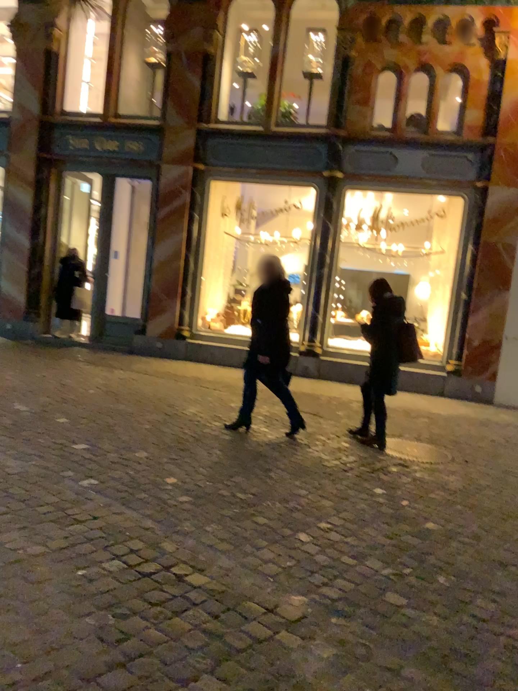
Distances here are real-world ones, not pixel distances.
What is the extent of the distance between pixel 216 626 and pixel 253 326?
9.51 ft

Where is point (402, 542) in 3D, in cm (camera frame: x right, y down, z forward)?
(77, 109, 305)

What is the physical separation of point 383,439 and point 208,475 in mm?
1824

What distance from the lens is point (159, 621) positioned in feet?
7.02

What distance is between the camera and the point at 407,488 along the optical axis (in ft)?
12.8

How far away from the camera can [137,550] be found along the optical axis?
2.67 meters

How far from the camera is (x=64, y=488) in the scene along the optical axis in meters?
3.32

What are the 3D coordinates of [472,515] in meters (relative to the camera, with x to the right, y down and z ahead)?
(1.32, 1.10, 3.54)

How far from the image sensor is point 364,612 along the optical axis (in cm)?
238

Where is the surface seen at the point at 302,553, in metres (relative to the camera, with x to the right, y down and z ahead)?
(0.22, 1.07, 2.84)

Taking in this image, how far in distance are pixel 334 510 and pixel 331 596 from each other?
0.96m

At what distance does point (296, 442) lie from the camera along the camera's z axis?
474cm

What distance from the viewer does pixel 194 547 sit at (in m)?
2.78

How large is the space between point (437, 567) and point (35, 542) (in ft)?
6.32

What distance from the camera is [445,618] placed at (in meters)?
2.39

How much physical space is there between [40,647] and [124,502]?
4.31 ft

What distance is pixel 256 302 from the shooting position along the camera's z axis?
15.8 ft
